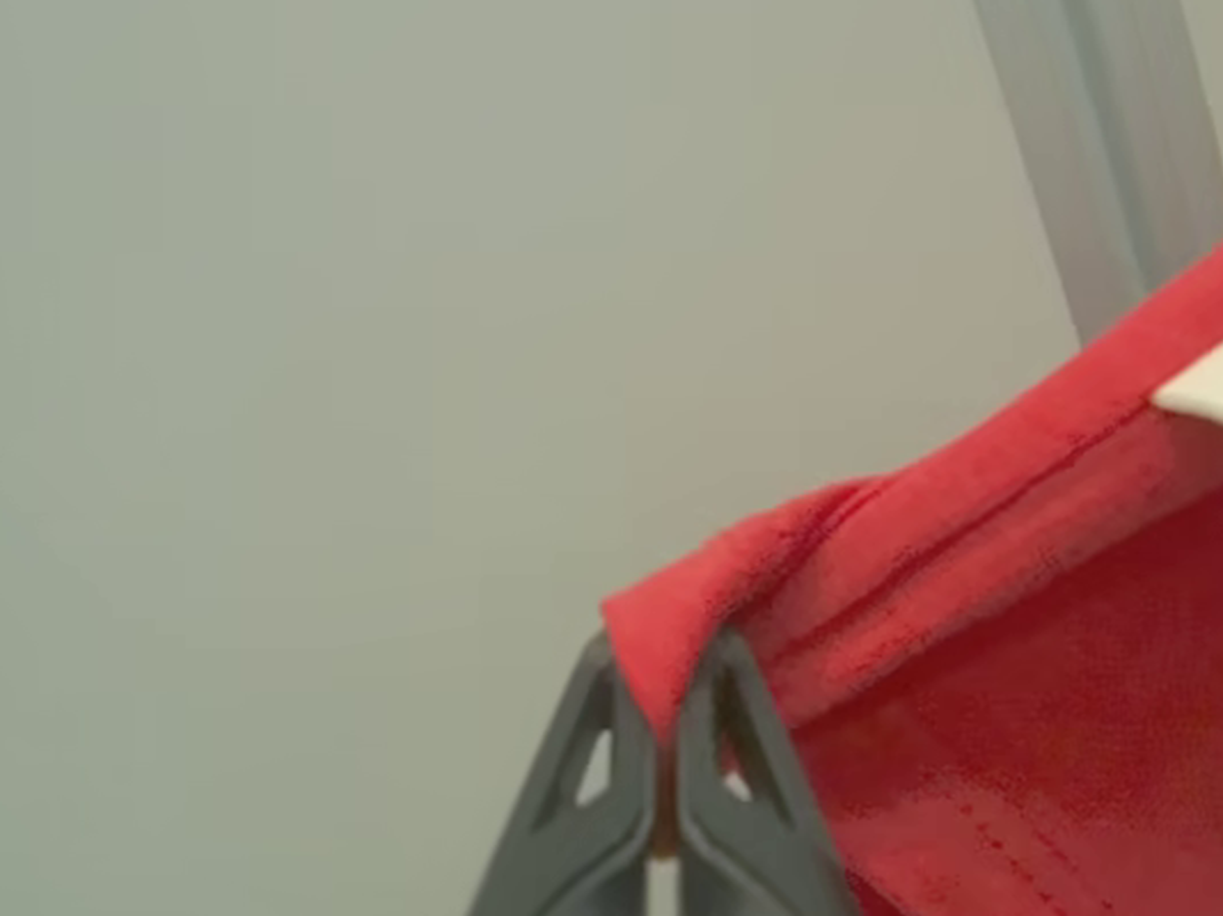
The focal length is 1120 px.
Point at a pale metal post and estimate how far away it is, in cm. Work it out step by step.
Location: (1072, 65)
Endpoints: (999, 77), (1186, 21)
Size in the image = sqrt((1186 - 999)^2 + (77 - 21)^2) = 195 px
Actual size: about 7.6 cm
Distance = focal length * actual size / size in the image = 1120 * 7.6 / 195 = 43.7 cm
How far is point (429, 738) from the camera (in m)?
0.44
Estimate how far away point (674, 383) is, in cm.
42.3
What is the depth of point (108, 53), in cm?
39.3
